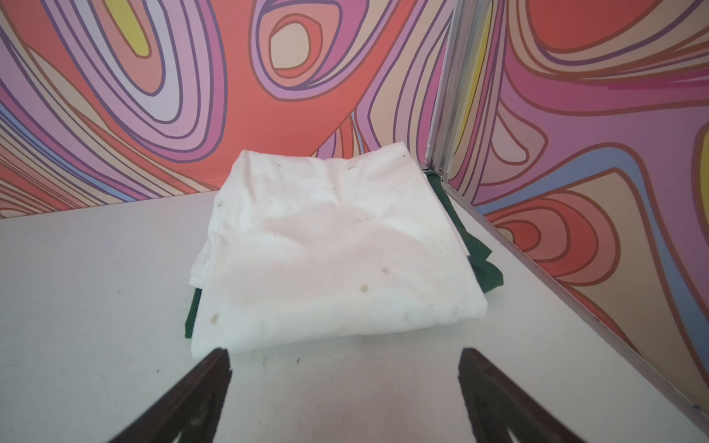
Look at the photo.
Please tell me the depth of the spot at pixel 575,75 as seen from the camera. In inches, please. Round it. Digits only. 10
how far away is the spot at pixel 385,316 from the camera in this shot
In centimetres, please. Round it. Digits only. 19
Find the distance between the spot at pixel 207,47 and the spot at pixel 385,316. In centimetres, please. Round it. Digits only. 39
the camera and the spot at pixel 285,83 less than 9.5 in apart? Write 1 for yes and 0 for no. 0
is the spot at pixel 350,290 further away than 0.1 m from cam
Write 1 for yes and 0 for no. 1
